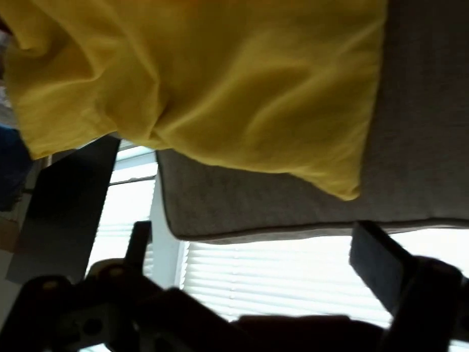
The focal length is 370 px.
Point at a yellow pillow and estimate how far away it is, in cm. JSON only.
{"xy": [212, 86], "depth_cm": 30.2}
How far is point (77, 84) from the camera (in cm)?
35.9
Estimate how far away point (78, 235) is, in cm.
82.0
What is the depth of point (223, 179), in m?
0.508
